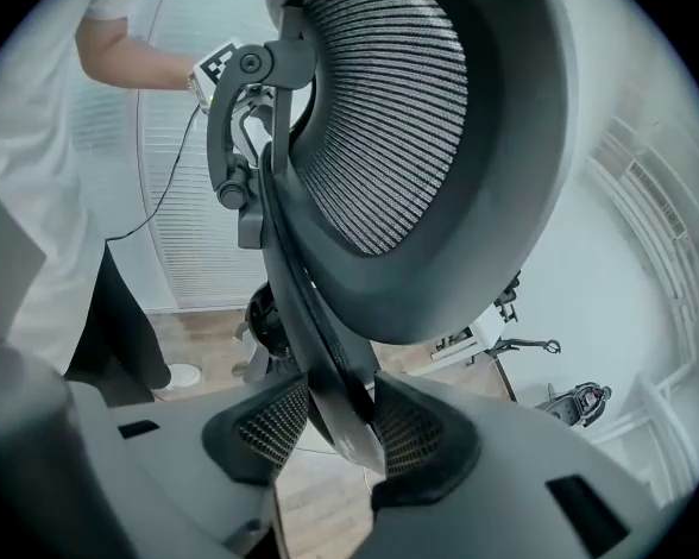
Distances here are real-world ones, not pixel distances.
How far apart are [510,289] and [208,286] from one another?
2693mm

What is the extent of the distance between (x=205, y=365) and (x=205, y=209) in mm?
810

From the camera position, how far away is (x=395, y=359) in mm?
1449

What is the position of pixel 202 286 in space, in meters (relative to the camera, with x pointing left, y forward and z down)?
(0.811, 0.825, 0.032)

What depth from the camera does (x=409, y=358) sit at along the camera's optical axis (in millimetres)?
1526

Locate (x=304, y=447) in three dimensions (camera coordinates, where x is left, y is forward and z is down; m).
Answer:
(0.234, 0.727, 0.899)

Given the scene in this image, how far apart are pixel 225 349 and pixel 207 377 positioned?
19.1 centimetres

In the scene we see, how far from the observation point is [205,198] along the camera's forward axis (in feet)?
1.780

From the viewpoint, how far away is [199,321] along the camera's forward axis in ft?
2.903

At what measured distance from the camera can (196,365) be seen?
741mm

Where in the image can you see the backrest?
[440,138]

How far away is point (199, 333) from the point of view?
84.7 cm

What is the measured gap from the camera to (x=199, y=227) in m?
0.600

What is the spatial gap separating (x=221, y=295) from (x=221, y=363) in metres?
0.397

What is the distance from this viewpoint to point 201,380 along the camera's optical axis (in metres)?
0.712
